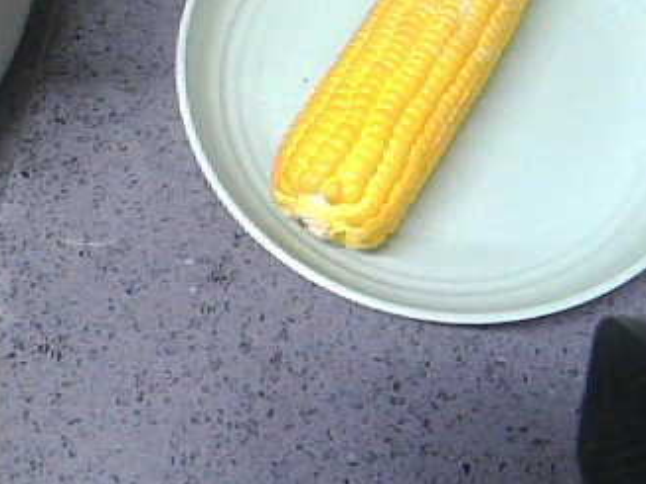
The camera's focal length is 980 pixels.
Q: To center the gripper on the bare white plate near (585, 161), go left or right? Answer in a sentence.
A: With respect to the fingers, the bare white plate near (585, 161) is located on the right.
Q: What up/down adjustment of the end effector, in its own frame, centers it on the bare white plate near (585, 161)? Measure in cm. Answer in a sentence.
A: For the arm to point straight at the bare white plate near (585, 161), its up/down shift in the gripper's frame is 6.1 cm down.
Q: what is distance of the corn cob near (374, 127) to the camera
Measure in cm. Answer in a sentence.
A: Seen from the camera, the corn cob near (374, 127) lies at a depth of 31.0 cm.
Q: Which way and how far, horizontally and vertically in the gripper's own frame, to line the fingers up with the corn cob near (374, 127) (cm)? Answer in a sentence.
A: To center the corn cob near (374, 127) on the tool axis, the gripper moves 2.6 cm to the right and 3.6 cm down.
